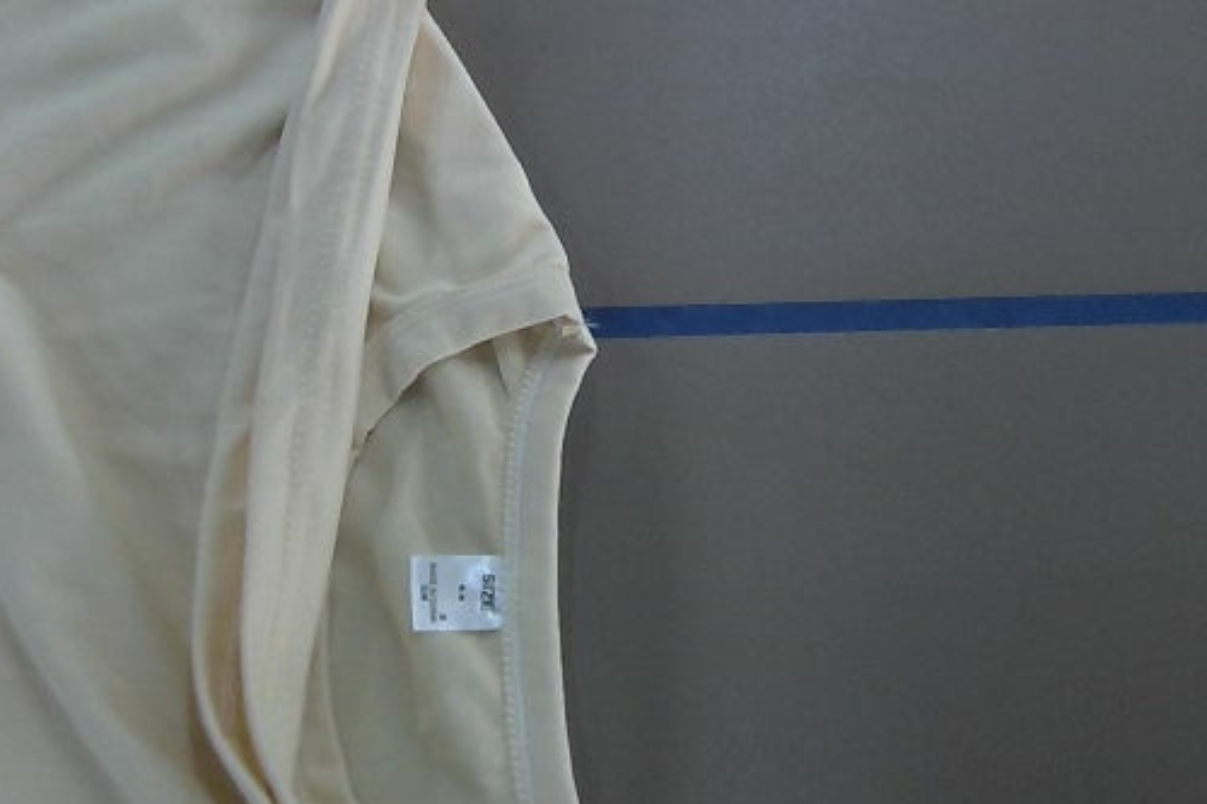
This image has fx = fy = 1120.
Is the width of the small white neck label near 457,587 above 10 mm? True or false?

True.

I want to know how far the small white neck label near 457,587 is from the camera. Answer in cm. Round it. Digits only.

31

